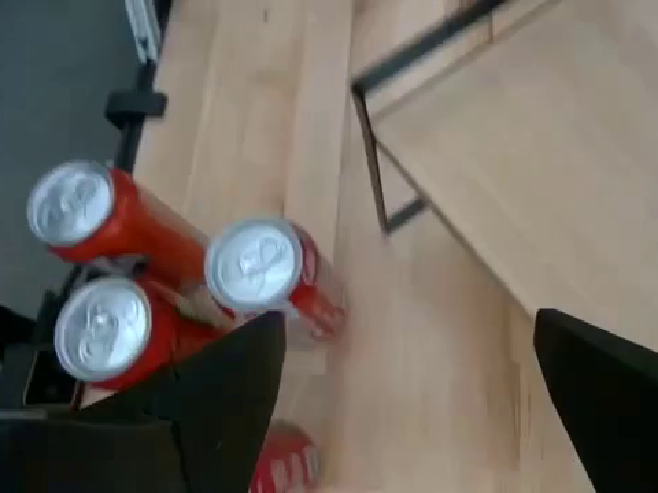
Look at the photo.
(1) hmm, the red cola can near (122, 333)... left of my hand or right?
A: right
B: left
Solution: B
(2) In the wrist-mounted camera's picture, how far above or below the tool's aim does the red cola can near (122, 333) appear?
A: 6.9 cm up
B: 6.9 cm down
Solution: B
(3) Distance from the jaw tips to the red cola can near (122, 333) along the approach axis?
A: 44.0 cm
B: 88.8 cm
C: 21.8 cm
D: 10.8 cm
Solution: D
